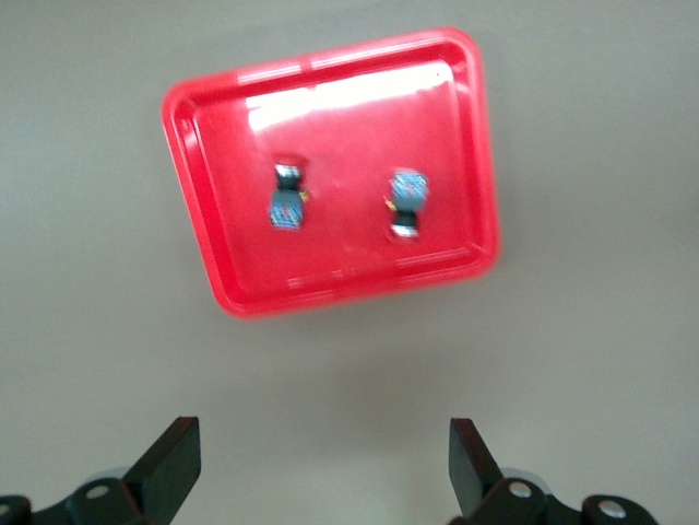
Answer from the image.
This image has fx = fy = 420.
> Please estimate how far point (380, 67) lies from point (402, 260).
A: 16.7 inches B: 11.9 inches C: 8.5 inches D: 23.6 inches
C: 8.5 inches
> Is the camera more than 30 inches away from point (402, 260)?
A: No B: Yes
A: No
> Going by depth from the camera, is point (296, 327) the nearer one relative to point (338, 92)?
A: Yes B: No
B: No
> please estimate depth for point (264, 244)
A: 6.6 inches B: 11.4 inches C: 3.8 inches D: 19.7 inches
D: 19.7 inches
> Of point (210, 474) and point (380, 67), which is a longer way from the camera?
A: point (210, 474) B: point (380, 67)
A: point (210, 474)
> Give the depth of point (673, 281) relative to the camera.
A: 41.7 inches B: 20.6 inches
B: 20.6 inches
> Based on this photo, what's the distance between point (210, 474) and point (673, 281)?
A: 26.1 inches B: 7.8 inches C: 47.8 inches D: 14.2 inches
A: 26.1 inches
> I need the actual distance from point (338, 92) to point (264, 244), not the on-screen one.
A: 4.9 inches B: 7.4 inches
B: 7.4 inches
